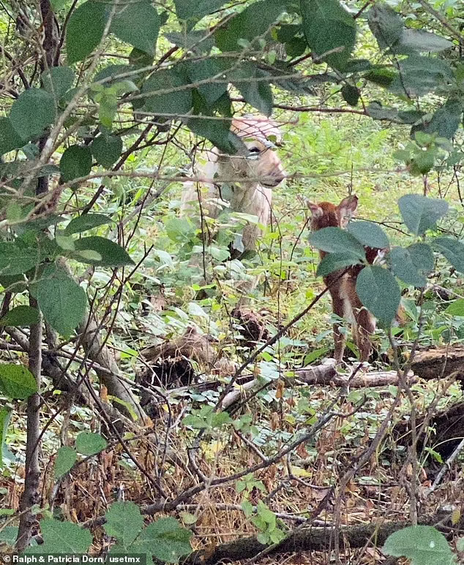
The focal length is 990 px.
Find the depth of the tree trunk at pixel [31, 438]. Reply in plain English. The tree trunk at pixel [31, 438] sits 2.79 meters from the camera.
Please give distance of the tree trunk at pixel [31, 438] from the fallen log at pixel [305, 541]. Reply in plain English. The estimated distance from the fallen log at pixel [305, 541] to the tree trunk at pixel [31, 438] is 0.85 meters.
